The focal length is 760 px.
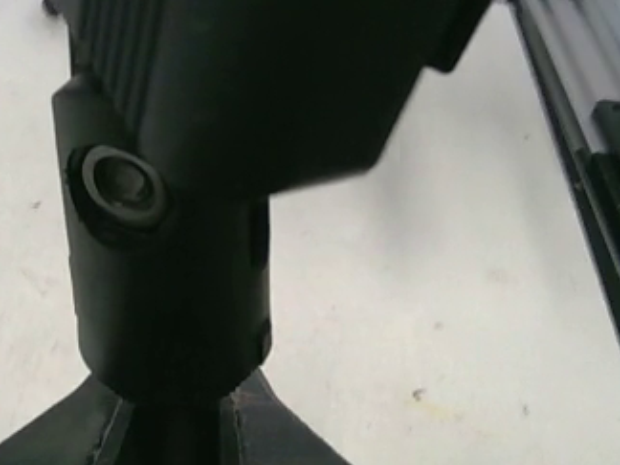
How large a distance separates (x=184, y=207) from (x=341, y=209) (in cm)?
36.5

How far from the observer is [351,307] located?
385 millimetres

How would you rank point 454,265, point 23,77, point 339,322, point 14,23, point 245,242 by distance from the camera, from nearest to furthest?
point 245,242
point 339,322
point 454,265
point 23,77
point 14,23

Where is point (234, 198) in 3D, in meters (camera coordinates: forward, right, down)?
(0.061, -0.006, -0.003)

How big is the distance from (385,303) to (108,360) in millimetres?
308

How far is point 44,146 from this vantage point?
0.435 m

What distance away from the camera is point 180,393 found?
0.092 m

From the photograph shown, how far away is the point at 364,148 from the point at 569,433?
1.068 feet

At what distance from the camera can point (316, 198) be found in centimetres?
44.3

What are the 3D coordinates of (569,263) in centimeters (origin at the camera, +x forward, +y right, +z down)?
(44.0, 14.3, 1.8)

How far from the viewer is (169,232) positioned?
0.077 metres

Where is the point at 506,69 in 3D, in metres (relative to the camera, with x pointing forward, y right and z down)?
(0.587, 0.144, -0.120)

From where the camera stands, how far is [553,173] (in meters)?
0.500

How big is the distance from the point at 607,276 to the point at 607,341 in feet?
0.172

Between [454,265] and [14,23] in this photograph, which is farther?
[14,23]

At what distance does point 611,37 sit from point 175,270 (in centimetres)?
65.0

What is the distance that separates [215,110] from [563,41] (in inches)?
25.05

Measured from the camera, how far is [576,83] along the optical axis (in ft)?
1.945

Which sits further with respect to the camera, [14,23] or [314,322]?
[14,23]

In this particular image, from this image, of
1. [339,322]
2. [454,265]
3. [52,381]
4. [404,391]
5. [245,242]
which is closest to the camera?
[245,242]

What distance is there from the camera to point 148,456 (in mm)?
98

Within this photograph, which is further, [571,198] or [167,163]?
[571,198]

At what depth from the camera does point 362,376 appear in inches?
13.98
